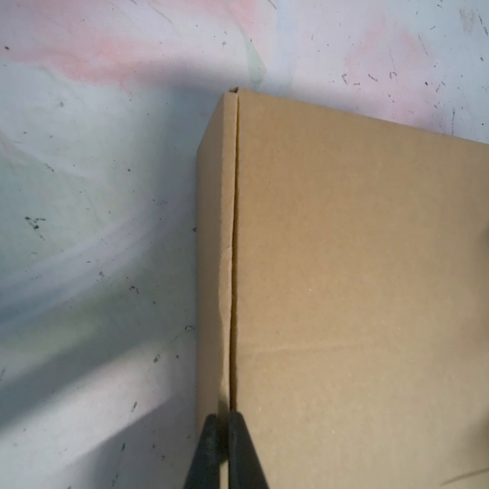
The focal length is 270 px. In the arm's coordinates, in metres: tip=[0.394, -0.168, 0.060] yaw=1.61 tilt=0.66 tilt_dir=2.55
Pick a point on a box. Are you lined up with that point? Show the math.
Box: at (353, 302)
Going straight down, the gripper lands at: (178, 379)
Offset right in the image: about 0.067 m
Offset up in the image: about 0.036 m
Image right, in the arm's axes = (cos(yaw), sin(yaw)) = (cos(1.61), sin(1.61)) = (-0.039, 0.999)
Image up, in the arm's axes = (-sin(yaw), cos(yaw)) = (-0.999, -0.039)
Move = offset right * image right + offset up * image up = 0.067 * (-0.039, 0.999) + 0.036 * (-0.999, -0.039) = (-0.039, 0.066) m
Goal = tip + move = (0.394, -0.168) + (-0.039, 0.066) = (0.355, -0.102) m
Length of the move = sqrt((-0.039)^2 + 0.066^2) = 0.077 m
Lined up (within 0.02 m)? 0.077 >= 0.02, so no
